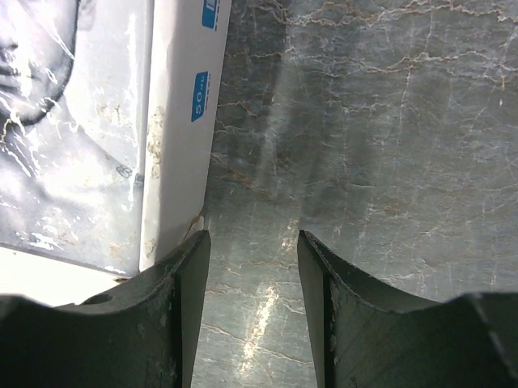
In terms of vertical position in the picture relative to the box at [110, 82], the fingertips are further down.
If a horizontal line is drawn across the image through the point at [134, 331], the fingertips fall above it.
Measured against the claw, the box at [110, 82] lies left.
